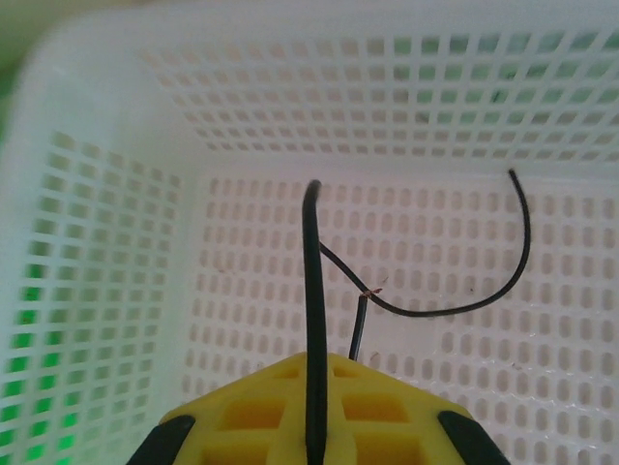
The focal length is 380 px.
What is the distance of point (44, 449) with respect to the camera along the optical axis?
177 mm

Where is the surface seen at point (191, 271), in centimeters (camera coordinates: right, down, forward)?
(-7.6, 2.5, 24.4)

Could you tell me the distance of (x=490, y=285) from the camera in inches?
8.01

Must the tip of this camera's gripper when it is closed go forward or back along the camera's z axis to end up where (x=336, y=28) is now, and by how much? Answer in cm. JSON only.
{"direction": "forward", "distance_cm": 5.2}

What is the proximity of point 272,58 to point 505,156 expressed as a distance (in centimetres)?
12.9

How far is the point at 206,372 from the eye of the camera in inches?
9.15

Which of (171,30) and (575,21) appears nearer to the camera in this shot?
(575,21)

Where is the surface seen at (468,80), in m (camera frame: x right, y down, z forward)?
(0.066, -0.063, 0.158)

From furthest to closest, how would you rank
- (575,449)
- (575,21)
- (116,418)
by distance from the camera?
(116,418), (575,449), (575,21)

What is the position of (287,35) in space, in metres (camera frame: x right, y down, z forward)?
(-0.009, -0.079, 0.152)

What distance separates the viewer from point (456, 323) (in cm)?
20.5

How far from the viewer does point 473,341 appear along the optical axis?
0.20m

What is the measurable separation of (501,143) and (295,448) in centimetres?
18.4

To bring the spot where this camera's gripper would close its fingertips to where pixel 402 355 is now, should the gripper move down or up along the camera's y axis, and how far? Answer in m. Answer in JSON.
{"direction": "down", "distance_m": 0.033}

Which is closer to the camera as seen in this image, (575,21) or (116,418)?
(575,21)

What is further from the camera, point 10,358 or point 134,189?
point 134,189

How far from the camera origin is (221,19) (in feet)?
0.50

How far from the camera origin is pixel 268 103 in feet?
0.63

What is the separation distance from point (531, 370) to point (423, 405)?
0.16 m

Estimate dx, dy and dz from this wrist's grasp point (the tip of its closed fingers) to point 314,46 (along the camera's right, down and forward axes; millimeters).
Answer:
(0, -110, 61)

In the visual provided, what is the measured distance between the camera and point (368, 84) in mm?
169

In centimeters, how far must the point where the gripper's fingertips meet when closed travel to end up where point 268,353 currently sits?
13.9

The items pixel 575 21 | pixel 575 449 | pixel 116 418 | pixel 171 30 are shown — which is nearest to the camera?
pixel 575 21

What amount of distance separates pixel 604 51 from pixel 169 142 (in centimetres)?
20.8

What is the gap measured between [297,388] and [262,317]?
16.0 centimetres

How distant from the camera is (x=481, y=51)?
0.14 metres

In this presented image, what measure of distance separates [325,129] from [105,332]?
161mm
